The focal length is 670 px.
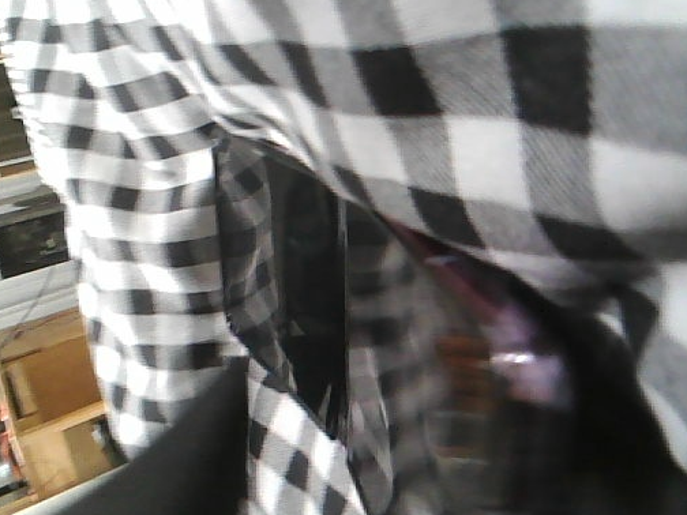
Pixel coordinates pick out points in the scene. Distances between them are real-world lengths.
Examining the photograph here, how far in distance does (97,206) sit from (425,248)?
171 millimetres

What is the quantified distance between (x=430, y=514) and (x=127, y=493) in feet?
0.23

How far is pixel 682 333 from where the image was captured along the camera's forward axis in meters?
0.07

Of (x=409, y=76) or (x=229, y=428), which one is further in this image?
(x=229, y=428)

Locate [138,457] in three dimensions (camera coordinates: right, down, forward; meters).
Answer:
(-0.025, 0.024, 0.084)

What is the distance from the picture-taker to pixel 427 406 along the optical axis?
0.402ft

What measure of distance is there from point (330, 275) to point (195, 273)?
0.287 feet

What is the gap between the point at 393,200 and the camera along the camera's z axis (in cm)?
9.9

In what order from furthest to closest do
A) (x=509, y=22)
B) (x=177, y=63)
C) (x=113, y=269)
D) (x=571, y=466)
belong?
1. (x=113, y=269)
2. (x=177, y=63)
3. (x=571, y=466)
4. (x=509, y=22)

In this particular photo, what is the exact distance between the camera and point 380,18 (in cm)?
7.7

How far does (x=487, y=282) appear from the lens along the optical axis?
0.10m

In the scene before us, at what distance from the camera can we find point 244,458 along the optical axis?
0.12m

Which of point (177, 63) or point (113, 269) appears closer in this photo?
point (177, 63)

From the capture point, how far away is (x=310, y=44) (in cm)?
9.0

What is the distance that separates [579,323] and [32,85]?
0.24m

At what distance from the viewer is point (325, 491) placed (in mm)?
197

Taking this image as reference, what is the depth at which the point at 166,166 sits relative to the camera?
8.90 inches

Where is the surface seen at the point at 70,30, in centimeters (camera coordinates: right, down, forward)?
(-8.8, -7.3, 22.1)

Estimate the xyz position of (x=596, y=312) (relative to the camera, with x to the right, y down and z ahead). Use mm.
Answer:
(33, 7, 87)

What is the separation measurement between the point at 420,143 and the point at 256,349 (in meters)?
0.14

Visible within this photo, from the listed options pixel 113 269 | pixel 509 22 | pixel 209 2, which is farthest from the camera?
pixel 113 269

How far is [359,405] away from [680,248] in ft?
0.34

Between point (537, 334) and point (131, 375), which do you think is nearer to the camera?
point (537, 334)
